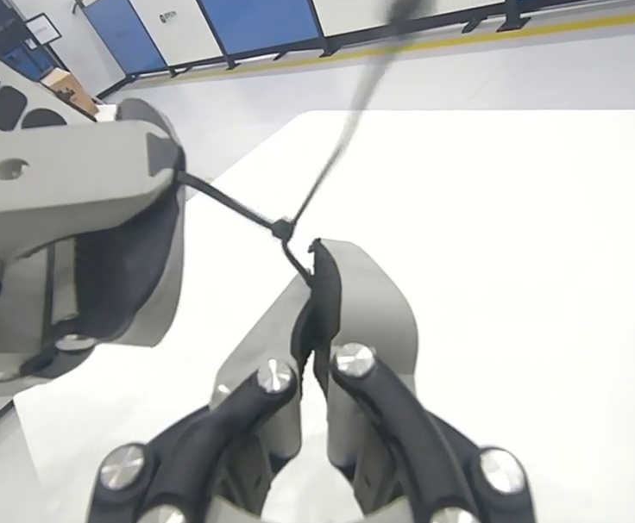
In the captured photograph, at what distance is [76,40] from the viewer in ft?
13.916

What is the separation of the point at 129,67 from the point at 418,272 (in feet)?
17.976

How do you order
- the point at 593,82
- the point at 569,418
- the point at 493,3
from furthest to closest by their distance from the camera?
the point at 493,3
the point at 593,82
the point at 569,418

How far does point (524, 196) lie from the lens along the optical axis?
12.82 inches

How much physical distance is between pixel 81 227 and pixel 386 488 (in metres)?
0.082

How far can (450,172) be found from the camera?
1.278 ft

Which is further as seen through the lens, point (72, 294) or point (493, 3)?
point (493, 3)

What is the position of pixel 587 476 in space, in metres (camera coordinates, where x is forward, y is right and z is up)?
(0.185, 0.139, -0.111)

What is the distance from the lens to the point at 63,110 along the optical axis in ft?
0.574

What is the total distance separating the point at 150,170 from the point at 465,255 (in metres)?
0.279

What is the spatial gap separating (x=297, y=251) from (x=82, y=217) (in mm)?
324

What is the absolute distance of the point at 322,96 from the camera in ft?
8.074

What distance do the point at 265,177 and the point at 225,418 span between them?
49.9 cm

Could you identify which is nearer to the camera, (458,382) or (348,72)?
(458,382)

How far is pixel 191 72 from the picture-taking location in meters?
4.114

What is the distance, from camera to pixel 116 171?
0.080 meters

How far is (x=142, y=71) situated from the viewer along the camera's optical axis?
15.328 ft

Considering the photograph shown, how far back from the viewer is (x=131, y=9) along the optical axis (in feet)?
13.286

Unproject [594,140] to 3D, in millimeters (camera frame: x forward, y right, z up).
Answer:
(334, 256, 111)

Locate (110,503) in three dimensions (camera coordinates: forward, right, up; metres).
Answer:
(0.066, -0.034, -0.041)

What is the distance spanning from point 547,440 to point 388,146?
36.2 cm

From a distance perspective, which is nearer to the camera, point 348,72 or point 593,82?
point 593,82

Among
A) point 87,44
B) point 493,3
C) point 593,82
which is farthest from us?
point 87,44
